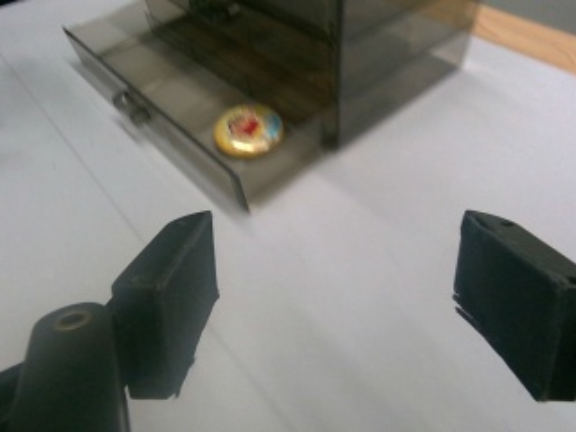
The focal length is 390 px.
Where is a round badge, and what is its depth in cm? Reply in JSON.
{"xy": [251, 125], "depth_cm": 25.0}
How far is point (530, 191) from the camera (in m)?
0.21
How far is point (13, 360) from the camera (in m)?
0.17
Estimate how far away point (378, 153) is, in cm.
23.7
